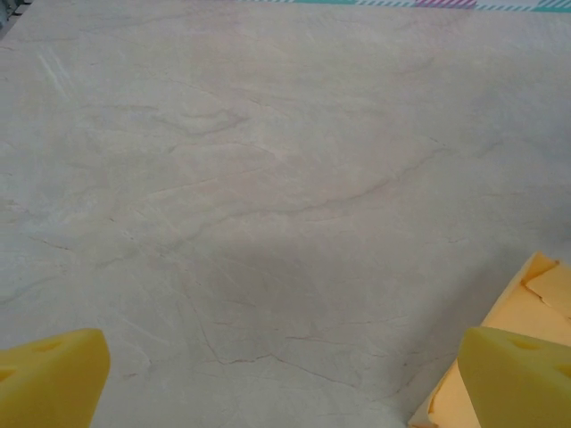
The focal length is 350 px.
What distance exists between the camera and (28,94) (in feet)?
1.254

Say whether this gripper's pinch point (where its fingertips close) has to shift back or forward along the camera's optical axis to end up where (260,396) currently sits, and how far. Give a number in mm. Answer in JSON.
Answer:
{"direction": "forward", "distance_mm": 134}

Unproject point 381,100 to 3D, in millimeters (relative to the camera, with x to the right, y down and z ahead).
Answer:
(110, -125, 381)

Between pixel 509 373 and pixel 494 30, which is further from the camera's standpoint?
pixel 494 30

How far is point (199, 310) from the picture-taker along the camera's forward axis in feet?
0.842

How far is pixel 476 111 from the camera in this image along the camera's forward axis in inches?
14.67

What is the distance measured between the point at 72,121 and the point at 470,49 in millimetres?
471

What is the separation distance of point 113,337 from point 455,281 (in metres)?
0.257

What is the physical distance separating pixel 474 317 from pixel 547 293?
59mm

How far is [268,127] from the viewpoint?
35.8cm

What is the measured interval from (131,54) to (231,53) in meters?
0.121

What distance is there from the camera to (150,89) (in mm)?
387

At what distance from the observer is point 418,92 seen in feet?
1.271

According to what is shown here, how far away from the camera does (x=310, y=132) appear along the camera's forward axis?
1.159ft

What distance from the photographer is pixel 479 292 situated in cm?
26.5

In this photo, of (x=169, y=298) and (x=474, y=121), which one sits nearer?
(x=169, y=298)

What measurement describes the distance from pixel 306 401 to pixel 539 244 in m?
0.228

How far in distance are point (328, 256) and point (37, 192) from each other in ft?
0.871

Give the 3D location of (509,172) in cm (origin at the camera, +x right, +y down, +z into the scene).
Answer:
(21.7, -4.0, 32.8)

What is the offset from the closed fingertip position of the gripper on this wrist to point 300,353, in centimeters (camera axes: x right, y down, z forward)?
(1.3, 6.0, 14.8)

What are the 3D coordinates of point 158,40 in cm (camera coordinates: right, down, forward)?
(-15.4, -22.0, 43.8)

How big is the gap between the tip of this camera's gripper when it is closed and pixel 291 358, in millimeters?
160

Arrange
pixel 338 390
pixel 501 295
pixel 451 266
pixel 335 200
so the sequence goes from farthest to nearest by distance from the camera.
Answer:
pixel 335 200
pixel 451 266
pixel 501 295
pixel 338 390

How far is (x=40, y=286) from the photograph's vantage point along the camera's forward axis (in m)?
0.265

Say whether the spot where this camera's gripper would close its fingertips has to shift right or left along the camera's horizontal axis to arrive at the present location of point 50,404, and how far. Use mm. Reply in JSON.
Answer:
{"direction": "left", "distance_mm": 48}

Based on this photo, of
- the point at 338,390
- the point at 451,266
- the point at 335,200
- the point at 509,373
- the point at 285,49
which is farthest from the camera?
the point at 285,49

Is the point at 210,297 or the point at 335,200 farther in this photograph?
the point at 335,200
